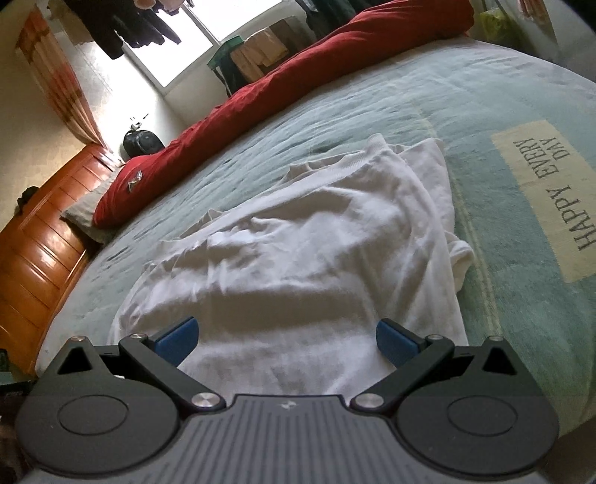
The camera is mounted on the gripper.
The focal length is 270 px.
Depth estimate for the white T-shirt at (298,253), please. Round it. 22 centimetres
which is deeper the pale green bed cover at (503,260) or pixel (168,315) Pixel (168,315)
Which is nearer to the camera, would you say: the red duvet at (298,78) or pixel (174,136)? The red duvet at (298,78)
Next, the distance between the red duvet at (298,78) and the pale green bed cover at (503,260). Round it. 73 centimetres
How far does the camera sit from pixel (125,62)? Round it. 189 centimetres
